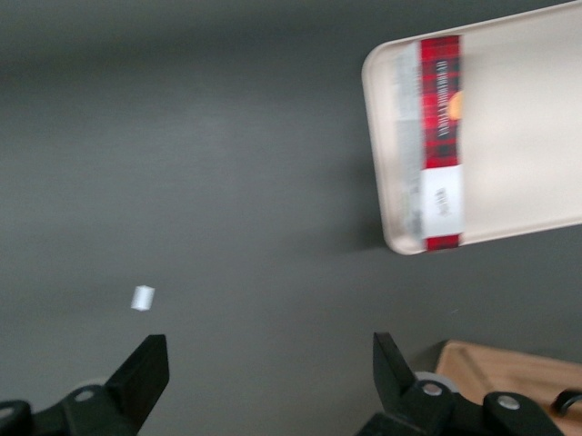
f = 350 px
Q: Estimate the distance between the camera and the point at x=324, y=153.
A: 0.449 m.
Q: Depth of the point at x=34, y=204 from the viewer?
A: 0.474 m.
Q: From this vantage point, how far off is the point at x=473, y=54?
A: 0.412 m.
Q: What distance is there between the point at x=204, y=46 and the point at x=473, y=54?
A: 0.318 m.
